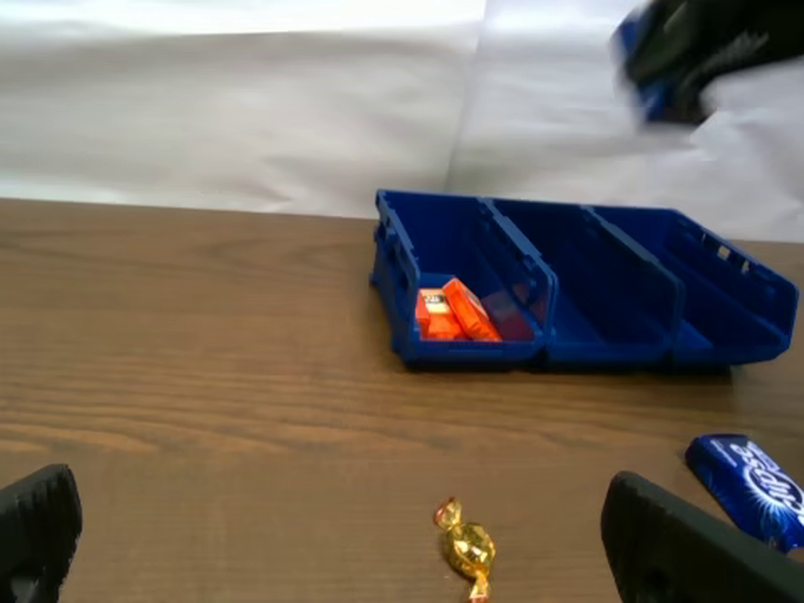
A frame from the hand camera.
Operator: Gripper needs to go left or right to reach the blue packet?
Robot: Right.
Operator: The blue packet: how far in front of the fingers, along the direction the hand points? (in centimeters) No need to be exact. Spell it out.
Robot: Seventeen centimetres.
